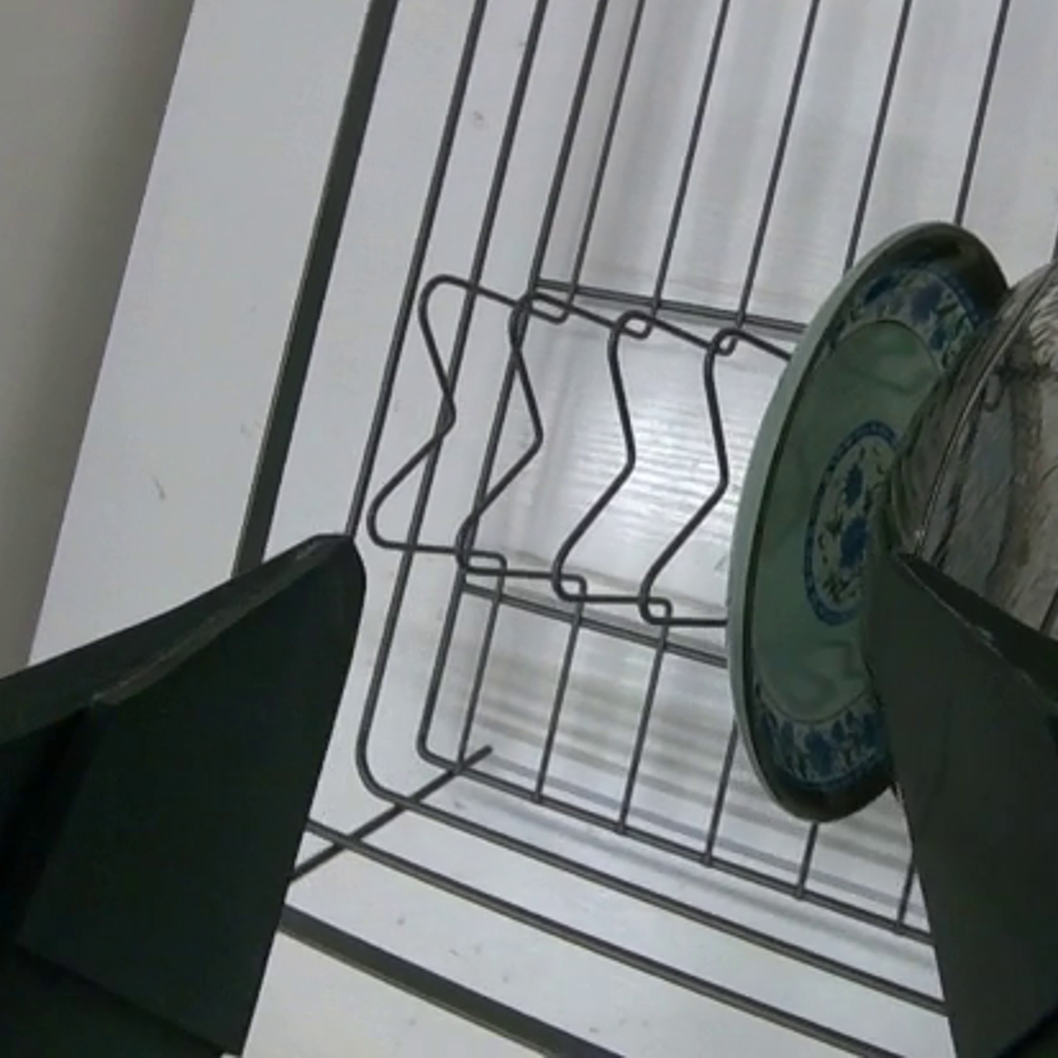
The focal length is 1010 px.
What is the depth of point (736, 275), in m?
0.351
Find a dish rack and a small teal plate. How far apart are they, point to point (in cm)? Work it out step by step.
Dish rack: at (669, 65), depth: about 36.6 cm
Small teal plate: at (903, 313), depth: about 24.7 cm
Offset in the image plane: about 12.0 cm
Depth offset = 36.6 - 24.7 = 11.9 cm
Distance = sqrt(offset in the image plane^2 + depth offset^2) = sqrt(12.0^2 + 11.9^2) = 16.9 cm
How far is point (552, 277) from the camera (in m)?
0.372
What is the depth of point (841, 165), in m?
0.343
